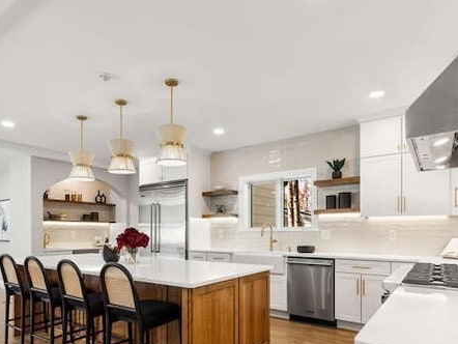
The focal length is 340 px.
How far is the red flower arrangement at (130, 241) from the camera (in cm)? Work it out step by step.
Endpoints: (116, 239), (149, 239)
Real span ~ 32.8 cm
Span in the image = 149 - 116 = 33 px
Distance = focal length * real span / span in the image = 340 * 32.8 / 33 = 337.9 cm
